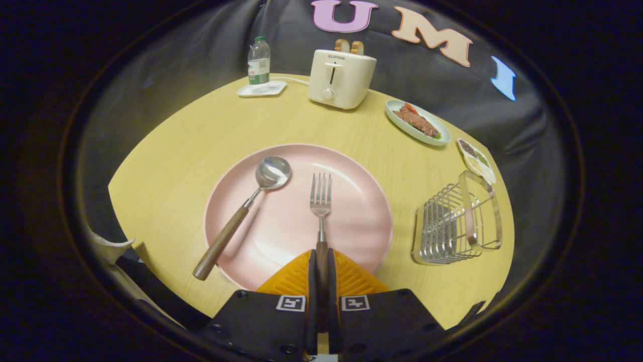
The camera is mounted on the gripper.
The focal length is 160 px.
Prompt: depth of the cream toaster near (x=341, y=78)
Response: 27.6 cm.

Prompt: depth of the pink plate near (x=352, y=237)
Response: 18.2 cm.

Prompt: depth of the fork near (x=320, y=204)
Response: 20.1 cm.

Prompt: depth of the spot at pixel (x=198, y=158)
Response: 23.3 cm.

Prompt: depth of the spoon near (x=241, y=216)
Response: 15.9 cm.

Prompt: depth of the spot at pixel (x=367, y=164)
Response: 26.4 cm.

